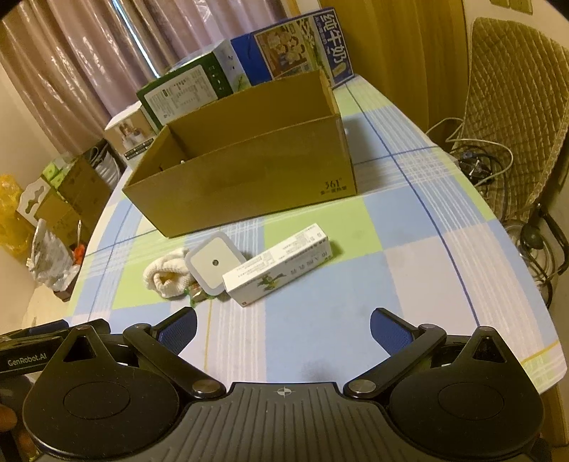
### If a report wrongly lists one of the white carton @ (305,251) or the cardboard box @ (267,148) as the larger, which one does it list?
The white carton.

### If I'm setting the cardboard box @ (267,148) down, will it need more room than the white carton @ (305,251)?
Yes.

